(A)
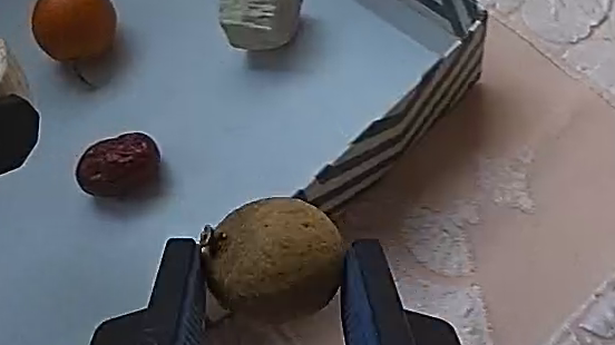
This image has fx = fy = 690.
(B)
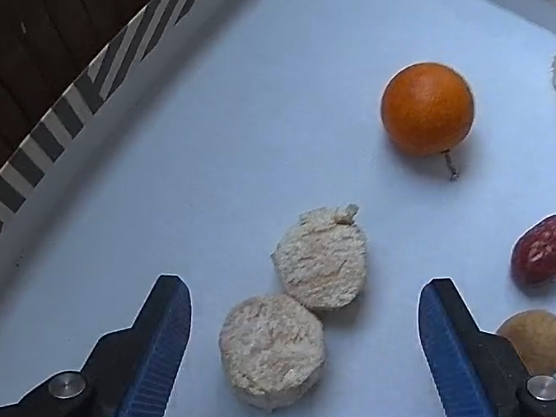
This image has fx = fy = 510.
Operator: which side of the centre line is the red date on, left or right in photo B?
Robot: right
